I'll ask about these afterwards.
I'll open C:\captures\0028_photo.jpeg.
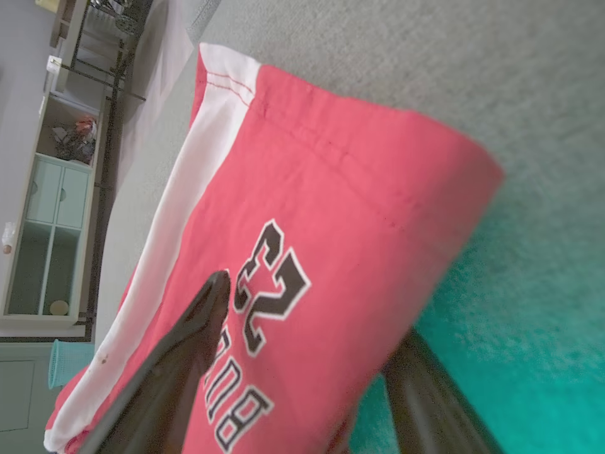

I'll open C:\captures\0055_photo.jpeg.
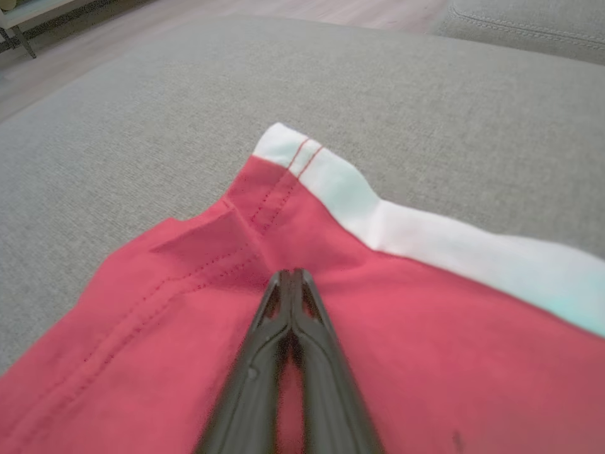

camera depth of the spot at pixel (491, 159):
0.14 m.
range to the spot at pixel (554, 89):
0.17 m.
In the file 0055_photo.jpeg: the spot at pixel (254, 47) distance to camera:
0.28 m.
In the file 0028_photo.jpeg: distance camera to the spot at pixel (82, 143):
2.22 m.
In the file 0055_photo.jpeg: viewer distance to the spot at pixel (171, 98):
0.24 m.
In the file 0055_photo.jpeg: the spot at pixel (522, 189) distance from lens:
0.13 m.
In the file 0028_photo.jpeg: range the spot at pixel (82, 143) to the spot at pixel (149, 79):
0.78 m.
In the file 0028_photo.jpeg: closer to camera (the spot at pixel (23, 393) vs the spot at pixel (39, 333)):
The spot at pixel (39, 333).
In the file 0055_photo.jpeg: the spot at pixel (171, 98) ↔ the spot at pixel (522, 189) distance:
0.23 m.
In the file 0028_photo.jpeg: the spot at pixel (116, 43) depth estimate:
2.80 m.
